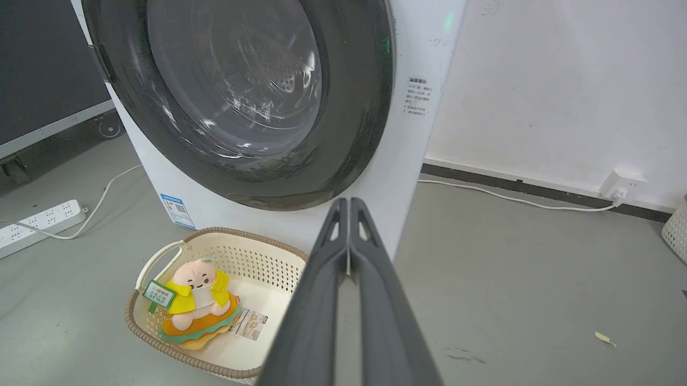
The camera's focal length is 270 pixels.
In terms of depth, which comes first from the camera: the spot at pixel x=438, y=84 or the spot at pixel x=238, y=31? Answer in JSON.
=> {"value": "spot at pixel x=438, y=84"}
Along the viewing direction, how far away is the spot at pixel x=428, y=66, in meters? Answer in JSON.
=> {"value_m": 0.308}
Is it the spot at pixel x=45, y=200 or the spot at pixel x=517, y=328 that's farther from the camera? Answer in JSON.
=> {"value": "spot at pixel x=45, y=200"}
How far off is the spot at pixel x=517, y=328 from the spot at pixel x=169, y=269, in meters? Answer in JSON.
=> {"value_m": 0.746}
Could you estimate how far the spot at pixel x=159, y=107 is from the camera, in meters? Answer in JSON.
=> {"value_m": 0.451}
Could you estimate how far the spot at pixel x=169, y=269 is from the camera, in meters? Answer in JSON.
=> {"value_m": 0.507}
What is the true 3D distance from the spot at pixel x=428, y=66 to the spot at pixel x=159, y=107, in meters? Answer in JSON.
=> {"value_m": 0.442}
